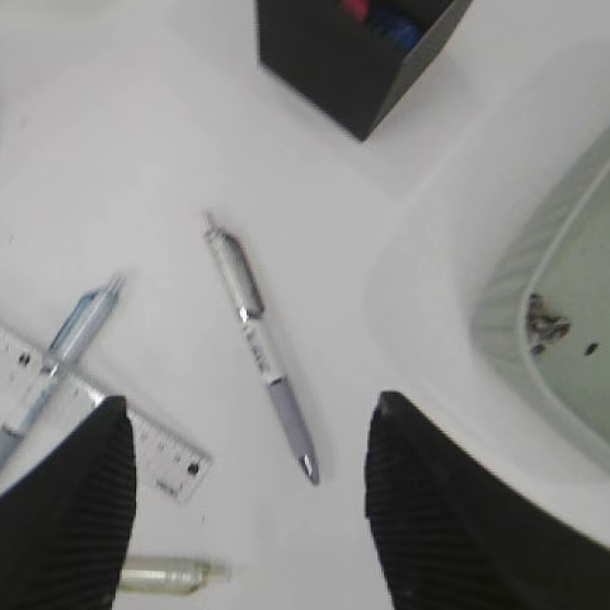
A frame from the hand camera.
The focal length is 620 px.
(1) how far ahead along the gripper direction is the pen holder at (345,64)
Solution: roughly 17.5 centimetres
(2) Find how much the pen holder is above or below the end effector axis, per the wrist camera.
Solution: 4.7 centimetres up
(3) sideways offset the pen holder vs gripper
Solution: 4.5 centimetres to the right
